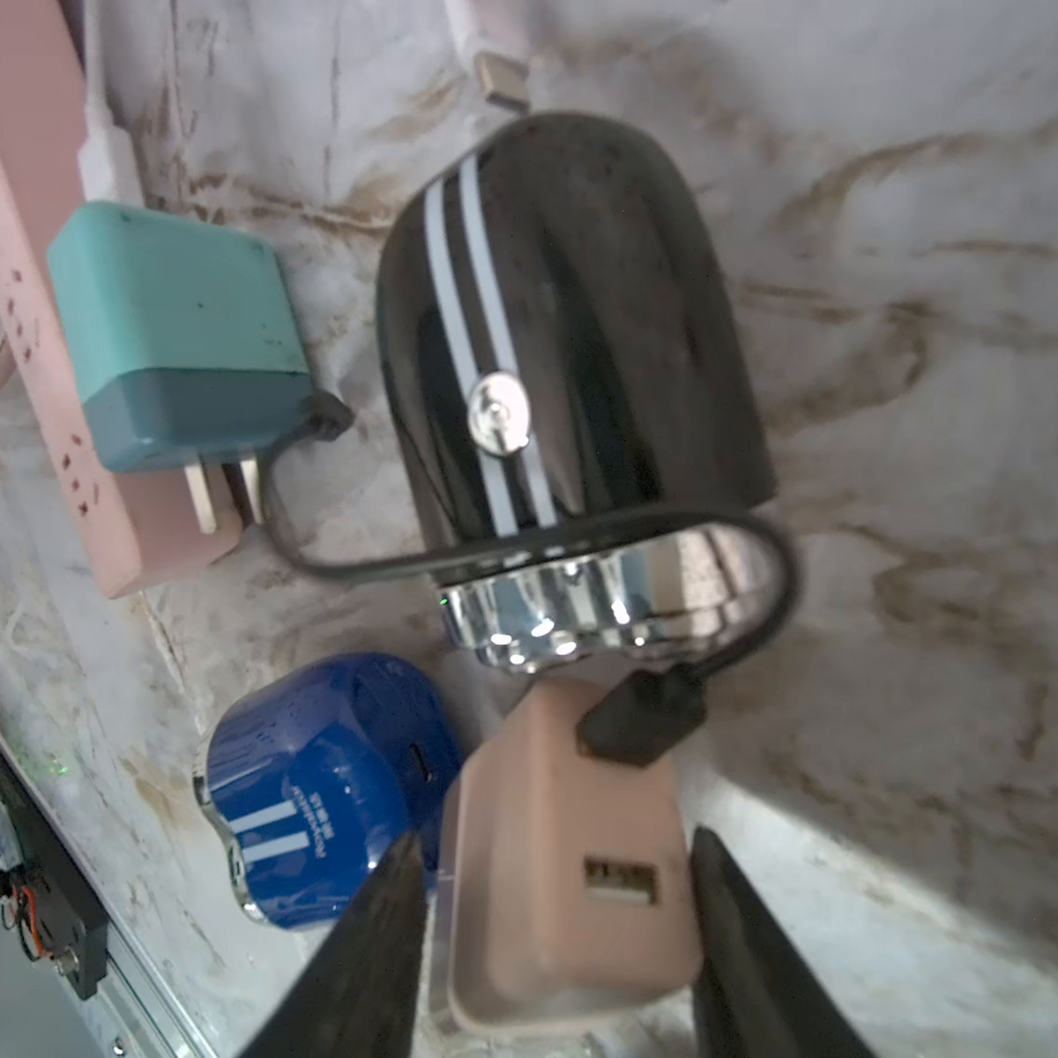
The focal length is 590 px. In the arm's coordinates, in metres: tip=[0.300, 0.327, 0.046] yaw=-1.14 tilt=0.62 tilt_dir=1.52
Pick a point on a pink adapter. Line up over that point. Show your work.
Pink adapter: at (566, 881)
Going straight down, the gripper lands at: (558, 863)
Error right in the image ≈ 0.012 m
Error up in the image ≈ 0.013 m (measured in the arm's xy plane; from this camera angle, the point appears below the landing spot)
Image right, in the arm's axes = (cos(yaw), sin(yaw)) = (cos(-1.14), sin(-1.14)) = (0.418, -0.909)
Image up, in the arm's axes = (-sin(yaw), cos(yaw)) = (0.909, 0.418)
Move = error right × image right + error up × image up = 0.012 × (0.418, -0.909) + 0.013 × (0.909, 0.418) = (0.017, -0.005) m
New position = tip + move = (0.300, 0.327) + (0.017, -0.005) = (0.317, 0.322) m
Distance to move = √(0.017² + (-0.005)²) = 0.018 m
Lined up before moving (within 0.02 m)? 0.018 < 0.02, so yes
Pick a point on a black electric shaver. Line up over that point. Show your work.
Black electric shaver: at (572, 348)
Going straight down, the gripper lands at: (558, 863)
Error right in the image ≈ 0.006 m
Error up in the image ≈ 0.073 m
Image right, in the arm's axes = (cos(yaw), sin(yaw)) = (cos(-1.14), sin(-1.14)) = (0.418, -0.909)
Image up, in the arm's axes = (-sin(yaw), cos(yaw)) = (0.909, 0.418)
Move = error right × image right + error up × image up = 0.006 × (0.418, -0.909) + 0.073 × (0.909, 0.418) = (0.069, 0.025) m
New position = tip + move = (0.300, 0.327) + (0.069, 0.025) = (0.369, 0.352) m
Distance to move = √(0.069² + 0.025²) = 0.073 m
Lined up before moving (within 0.02 m)? 0.073 ≥ 0.02, so no
